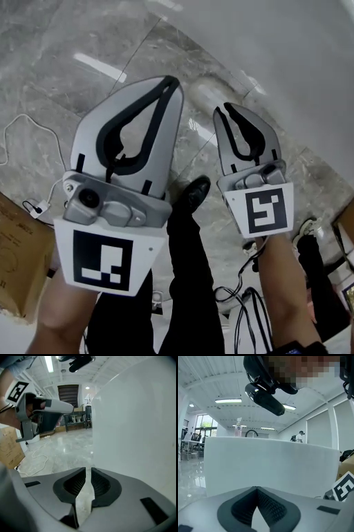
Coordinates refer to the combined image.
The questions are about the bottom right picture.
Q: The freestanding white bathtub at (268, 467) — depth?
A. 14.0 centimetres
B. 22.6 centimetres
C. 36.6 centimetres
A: B.
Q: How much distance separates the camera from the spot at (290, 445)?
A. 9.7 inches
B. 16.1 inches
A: A.
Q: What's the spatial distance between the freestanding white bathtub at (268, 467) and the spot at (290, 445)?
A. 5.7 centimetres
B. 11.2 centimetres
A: B.
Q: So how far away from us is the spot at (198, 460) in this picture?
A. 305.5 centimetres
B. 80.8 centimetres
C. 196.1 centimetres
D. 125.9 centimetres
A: C.
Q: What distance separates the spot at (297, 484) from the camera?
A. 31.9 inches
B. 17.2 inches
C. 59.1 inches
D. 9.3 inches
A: D.
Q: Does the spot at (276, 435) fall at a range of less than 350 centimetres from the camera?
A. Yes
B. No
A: B.
